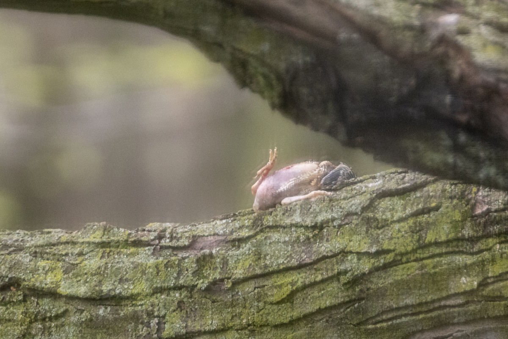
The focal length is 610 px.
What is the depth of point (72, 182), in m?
0.321
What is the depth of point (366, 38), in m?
0.238
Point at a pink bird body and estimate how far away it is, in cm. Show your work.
Position in the image: (296, 182)
Endpoints: (252, 191), (351, 170)
Size in the image = √((351 - 252)² + (191 - 170)²) = 101 px
Physical size ≈ 6.0 cm
Depth = focal length × physical size / size in the image = 610 × 6.0 / 101 = 36.2 cm
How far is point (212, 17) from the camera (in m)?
0.239
